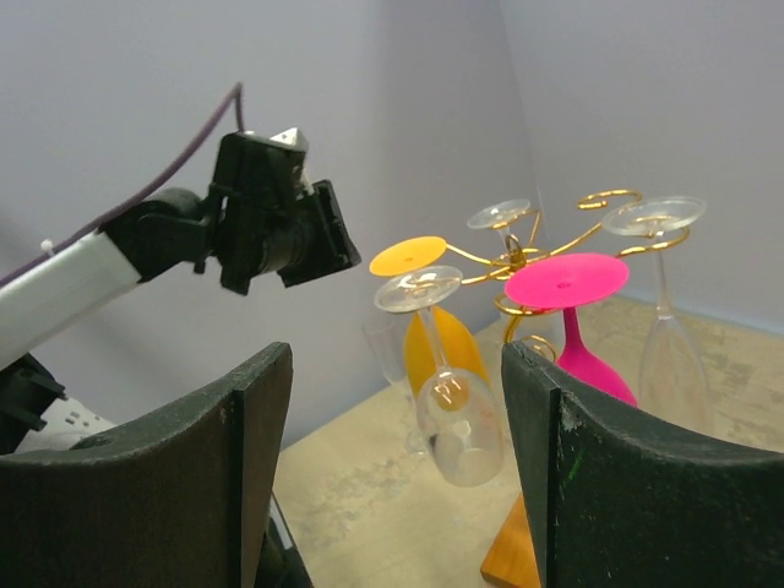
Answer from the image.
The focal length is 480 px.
The remaining forward travel before the fingers are even with the stem at (425, 312) is 12.9 centimetres.
To line up with the stem at (425, 312), the gripper must shift right.
